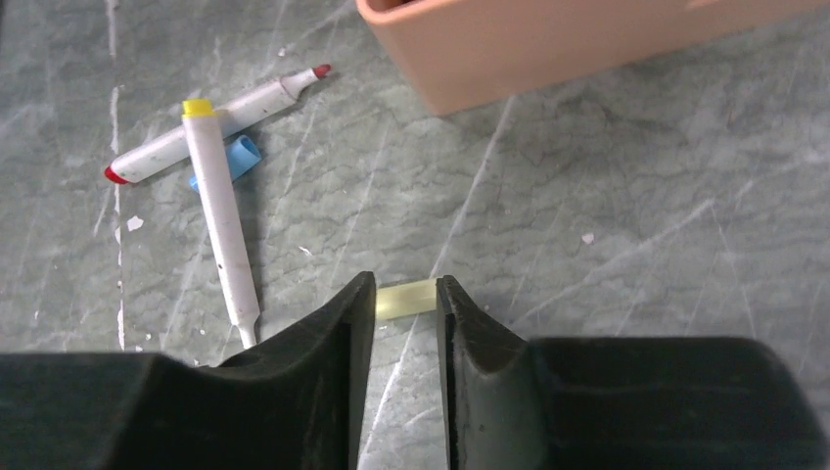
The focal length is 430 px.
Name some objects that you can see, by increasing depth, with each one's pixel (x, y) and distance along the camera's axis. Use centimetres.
- white marker: [202, 130]; 16.4 cm
- blue marker cap: [242, 155]; 17.7 cm
- white marker: [137, 164]; 18.5 cm

